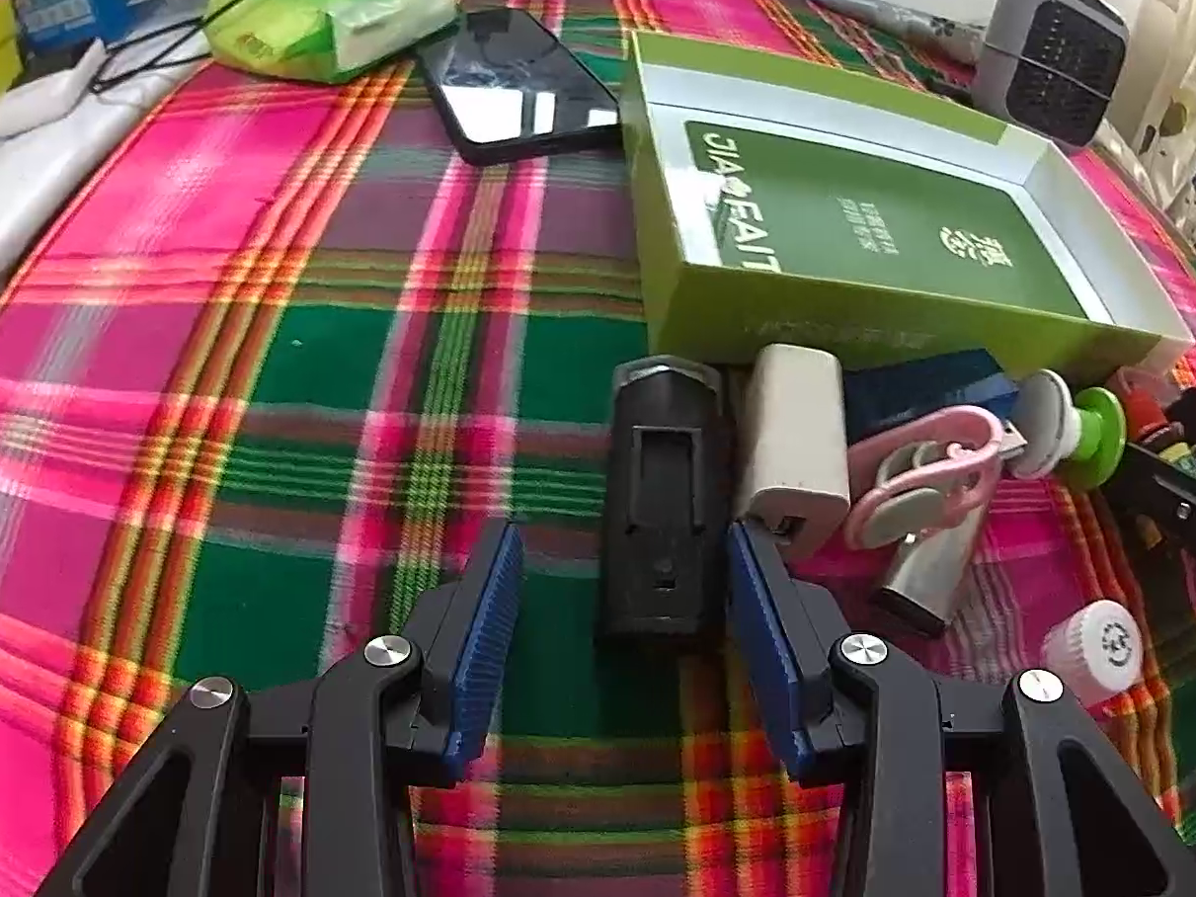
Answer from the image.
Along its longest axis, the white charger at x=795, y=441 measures 0.05 m.
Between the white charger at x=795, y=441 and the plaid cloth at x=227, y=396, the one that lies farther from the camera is the plaid cloth.
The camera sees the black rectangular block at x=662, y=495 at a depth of 0.12 m.
